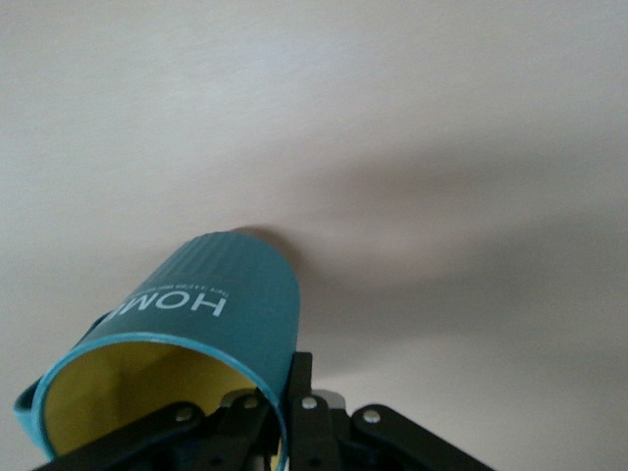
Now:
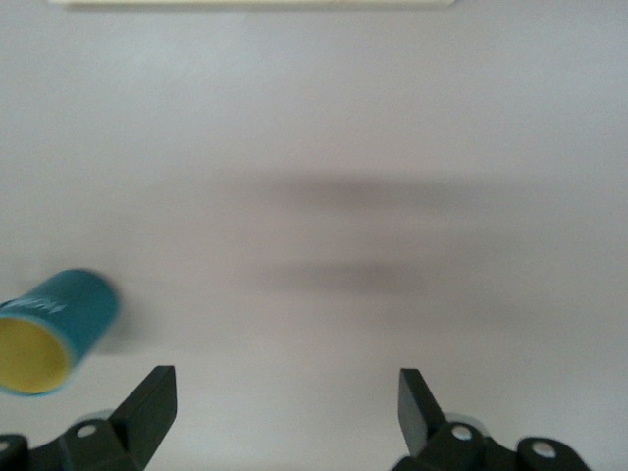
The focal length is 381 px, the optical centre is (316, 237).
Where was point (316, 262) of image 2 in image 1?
[450, 308]
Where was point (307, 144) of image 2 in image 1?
[383, 107]
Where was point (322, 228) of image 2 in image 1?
[447, 246]
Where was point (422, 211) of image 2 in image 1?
out of view
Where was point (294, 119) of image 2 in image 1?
[349, 68]
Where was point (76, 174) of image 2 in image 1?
[53, 260]
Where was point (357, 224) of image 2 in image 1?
[511, 223]
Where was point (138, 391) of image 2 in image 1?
on the gripper
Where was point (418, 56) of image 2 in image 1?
out of view
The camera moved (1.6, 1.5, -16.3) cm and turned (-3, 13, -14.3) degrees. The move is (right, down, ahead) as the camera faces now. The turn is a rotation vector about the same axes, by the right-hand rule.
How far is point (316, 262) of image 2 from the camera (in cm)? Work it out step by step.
Match in image 1: (450, 308)
Lens distortion: small
Corrected for the turn = (450, 308) rotated by (3, -13, 14.3) degrees = (341, 304)
Parallax in y = 304 - 262 = 42 px
Pixels from centre = 304 - 237 = 67 px
Depth = (focal length × move down - pixels from centre × move ahead) / parallax = (381 × 1.5 - 67 × (-16.3)) / 42 = (571.5 - (-1092.1)) / 42 = 1663.6 / 42 = 39.6 cm
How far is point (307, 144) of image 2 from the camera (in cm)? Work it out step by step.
Match in image 1: (383, 107)
Lens distortion: small
Corrected for the turn = (383, 107) rotated by (3, -13, 14.3) degrees = (329, 98)
Parallax in y = 98 - 144 = -46 px
Pixels from centre = 98 - 237 = -139 px
Depth = (focal length × move down - pixels from centre × move ahead) / parallax = (381 × 1.5 - (-139) × (-16.3)) / (-46) = (571.5 - 2265.7) / (-46) = -1694.2 / (-46) = 36.8 cm
